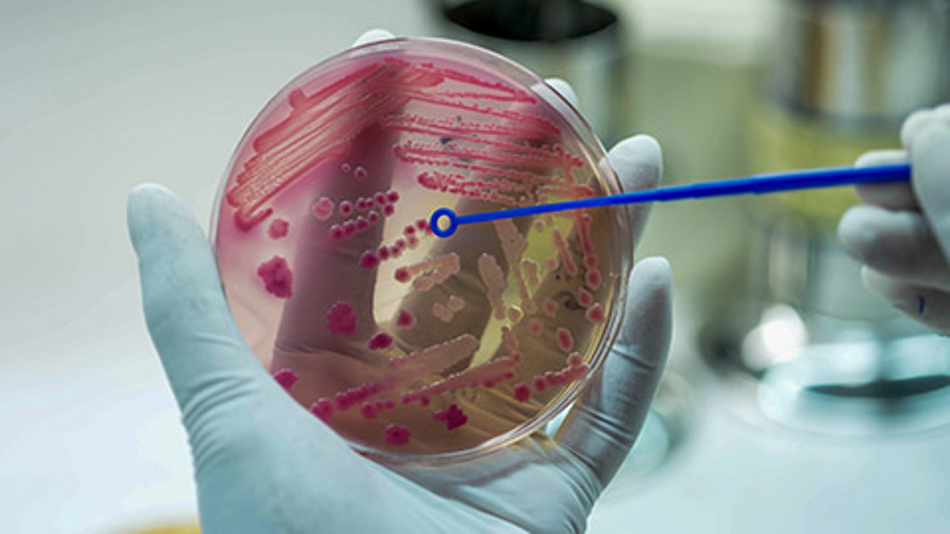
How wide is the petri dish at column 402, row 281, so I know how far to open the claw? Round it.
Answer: Around 3 inches
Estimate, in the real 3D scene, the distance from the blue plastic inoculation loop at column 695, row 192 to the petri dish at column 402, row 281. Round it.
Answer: Around 3 inches
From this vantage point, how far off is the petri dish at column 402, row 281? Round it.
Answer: Around 14 inches
